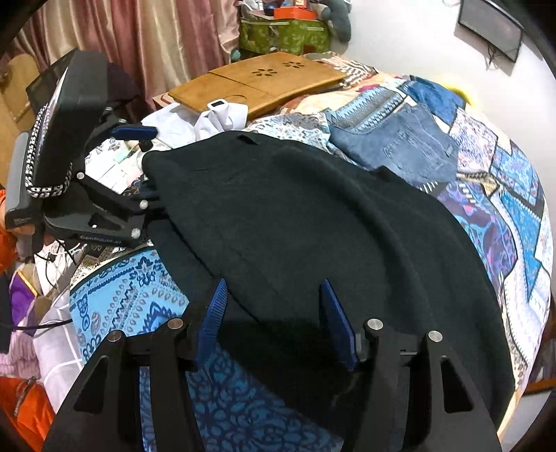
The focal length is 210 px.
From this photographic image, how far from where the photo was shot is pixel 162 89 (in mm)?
1065

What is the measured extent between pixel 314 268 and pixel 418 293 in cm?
7.4

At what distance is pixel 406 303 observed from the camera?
4.45 inches

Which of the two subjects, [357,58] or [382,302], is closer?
[382,302]

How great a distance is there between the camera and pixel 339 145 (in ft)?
1.143

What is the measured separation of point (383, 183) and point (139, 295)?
0.802 feet

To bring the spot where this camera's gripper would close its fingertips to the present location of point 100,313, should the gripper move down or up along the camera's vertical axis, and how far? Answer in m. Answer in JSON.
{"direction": "down", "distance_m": 0.020}

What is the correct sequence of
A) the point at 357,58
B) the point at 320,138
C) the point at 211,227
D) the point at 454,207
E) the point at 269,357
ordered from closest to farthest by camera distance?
the point at 269,357, the point at 211,227, the point at 454,207, the point at 320,138, the point at 357,58

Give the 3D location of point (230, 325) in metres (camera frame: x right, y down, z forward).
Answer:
(-0.024, 0.054, 0.112)

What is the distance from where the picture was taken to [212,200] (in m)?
0.167

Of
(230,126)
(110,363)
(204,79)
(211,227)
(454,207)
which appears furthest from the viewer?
(204,79)

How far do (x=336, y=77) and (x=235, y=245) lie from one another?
2.294 ft

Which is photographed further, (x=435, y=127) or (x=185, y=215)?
(x=435, y=127)

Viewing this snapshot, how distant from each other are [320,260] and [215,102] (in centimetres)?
47.1

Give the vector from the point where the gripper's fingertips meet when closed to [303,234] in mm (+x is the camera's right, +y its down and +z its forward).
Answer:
(21, -34, 21)

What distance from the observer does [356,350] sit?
0.062 meters

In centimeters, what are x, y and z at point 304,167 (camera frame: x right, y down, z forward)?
(2.9, -5.6, 18.5)

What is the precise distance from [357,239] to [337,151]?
247mm

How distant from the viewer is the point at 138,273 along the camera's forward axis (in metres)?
0.129

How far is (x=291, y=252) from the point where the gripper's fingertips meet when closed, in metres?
0.027

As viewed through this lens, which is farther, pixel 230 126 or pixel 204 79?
pixel 204 79

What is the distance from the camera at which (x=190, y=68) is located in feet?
3.569

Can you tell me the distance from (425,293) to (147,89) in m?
1.575

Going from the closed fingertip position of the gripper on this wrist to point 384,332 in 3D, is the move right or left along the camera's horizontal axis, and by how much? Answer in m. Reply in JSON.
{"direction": "right", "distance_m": 0.041}

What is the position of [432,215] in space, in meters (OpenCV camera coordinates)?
(0.158, -0.016, 0.167)

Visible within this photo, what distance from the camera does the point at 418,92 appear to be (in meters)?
0.429

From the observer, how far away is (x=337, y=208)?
0.539ft
